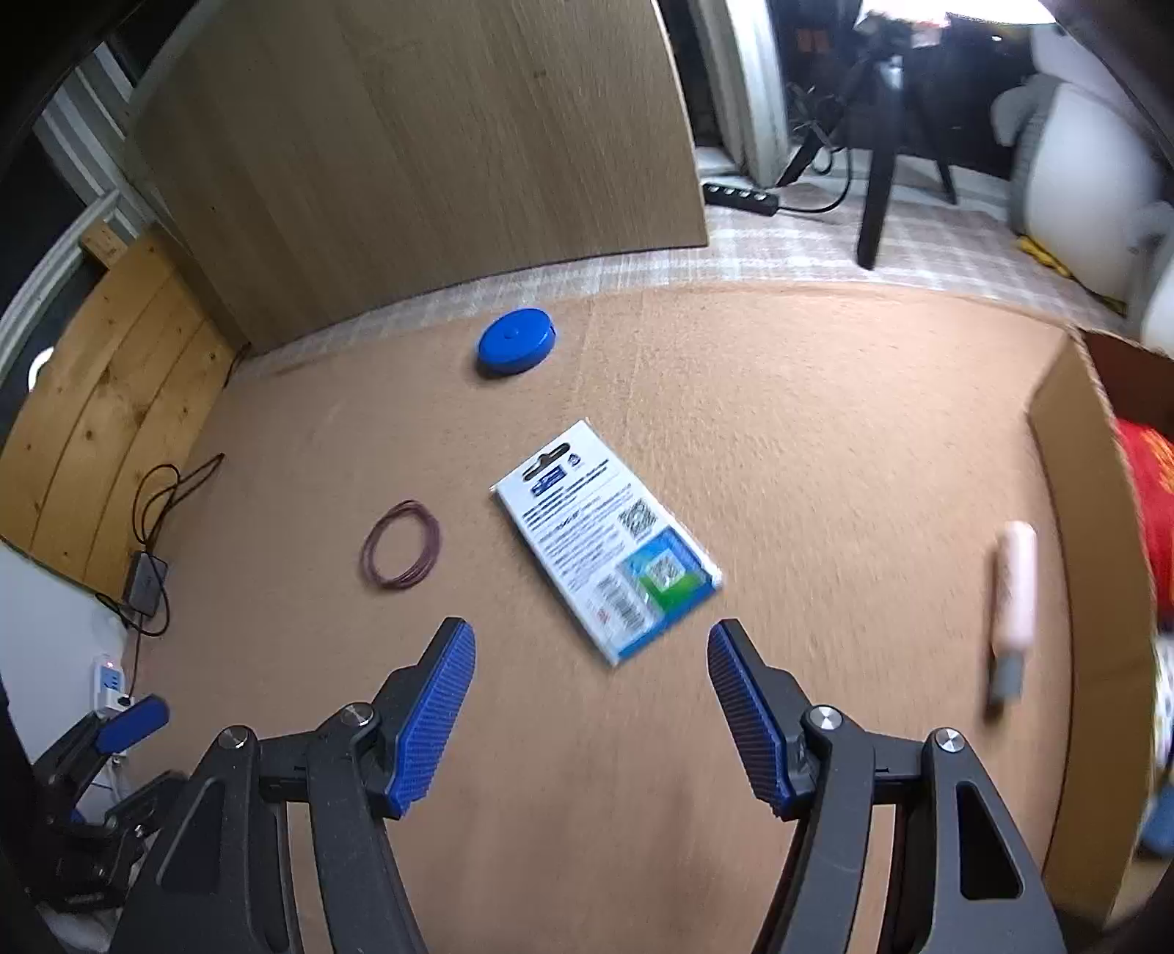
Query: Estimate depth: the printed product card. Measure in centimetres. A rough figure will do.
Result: 19
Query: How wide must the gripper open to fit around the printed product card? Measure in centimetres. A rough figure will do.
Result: 6
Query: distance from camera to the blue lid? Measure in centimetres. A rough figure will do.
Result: 26
